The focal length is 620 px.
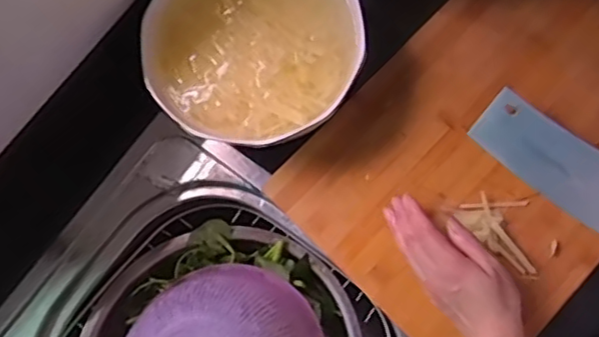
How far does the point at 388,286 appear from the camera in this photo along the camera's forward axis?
0.597 meters

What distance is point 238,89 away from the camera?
1.937ft

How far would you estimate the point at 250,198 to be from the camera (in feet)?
2.189

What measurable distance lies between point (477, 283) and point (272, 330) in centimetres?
19.4

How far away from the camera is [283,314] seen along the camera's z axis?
613mm

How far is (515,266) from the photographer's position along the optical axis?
0.578 meters

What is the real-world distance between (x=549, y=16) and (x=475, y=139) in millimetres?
154

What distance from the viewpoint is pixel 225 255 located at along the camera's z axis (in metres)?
0.707

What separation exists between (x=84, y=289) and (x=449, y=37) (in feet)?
1.503

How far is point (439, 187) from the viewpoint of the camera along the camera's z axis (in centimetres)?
60.6

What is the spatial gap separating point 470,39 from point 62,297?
0.493 metres

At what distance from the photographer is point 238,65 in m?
0.593

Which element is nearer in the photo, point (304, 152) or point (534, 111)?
point (534, 111)

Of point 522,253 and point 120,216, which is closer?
point 522,253

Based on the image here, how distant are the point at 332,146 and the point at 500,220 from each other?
184 mm

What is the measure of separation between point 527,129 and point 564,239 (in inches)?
4.46

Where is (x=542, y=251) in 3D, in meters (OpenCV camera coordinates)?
(0.234, 0.081, 0.582)

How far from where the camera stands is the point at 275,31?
23.46 inches

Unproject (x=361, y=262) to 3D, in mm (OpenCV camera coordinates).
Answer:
(61, 90, 605)

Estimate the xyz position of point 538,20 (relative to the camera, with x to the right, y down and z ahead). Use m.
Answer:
(0.249, -0.154, 0.613)

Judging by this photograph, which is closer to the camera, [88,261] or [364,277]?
[364,277]
